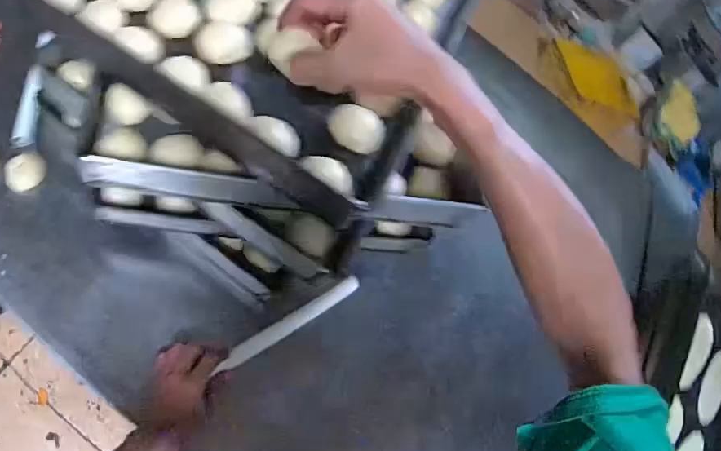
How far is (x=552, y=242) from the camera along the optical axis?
0.320m

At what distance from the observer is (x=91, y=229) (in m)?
0.557

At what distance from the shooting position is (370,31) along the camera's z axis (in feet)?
1.040

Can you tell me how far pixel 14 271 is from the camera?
1.650 feet

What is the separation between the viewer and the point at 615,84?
2.660 metres

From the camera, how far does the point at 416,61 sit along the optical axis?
1.067ft

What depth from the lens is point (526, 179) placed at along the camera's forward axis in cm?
32.8

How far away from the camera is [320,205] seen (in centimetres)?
43.0

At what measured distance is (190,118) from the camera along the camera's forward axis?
0.411 meters

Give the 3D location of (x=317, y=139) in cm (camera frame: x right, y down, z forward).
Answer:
(-4.0, -7.9, 45.7)
